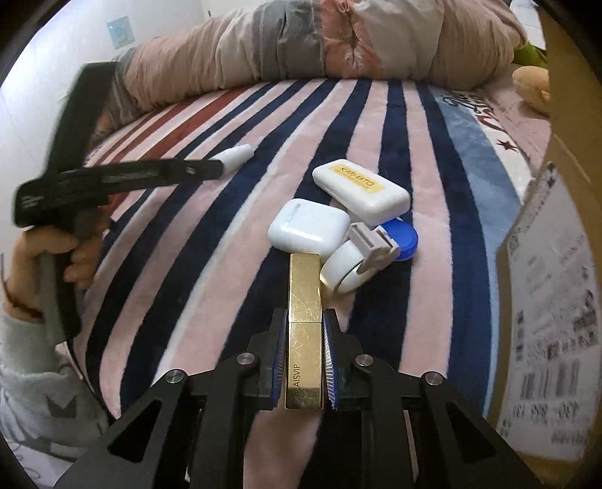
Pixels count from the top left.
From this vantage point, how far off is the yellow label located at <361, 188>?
The yellow label located at <361, 188> sits about 144 mm away.
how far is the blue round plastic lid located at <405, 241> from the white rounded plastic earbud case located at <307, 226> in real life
It comes to 63 mm.
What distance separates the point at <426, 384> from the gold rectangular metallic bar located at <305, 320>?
It comes to 65 mm.
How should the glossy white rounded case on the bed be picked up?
It should be grasped gently by its sides so that its smooth surface does not slip or become scratched.
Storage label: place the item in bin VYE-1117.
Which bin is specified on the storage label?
The label specifies bin VYE-1117.
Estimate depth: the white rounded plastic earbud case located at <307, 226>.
Looks like 148 mm.
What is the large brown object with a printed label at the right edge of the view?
It appears to be a cardboard box.
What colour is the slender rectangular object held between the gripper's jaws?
Gold
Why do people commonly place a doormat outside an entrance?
A doormat allows people to wipe dirt and moisture from their shoes before they enter.
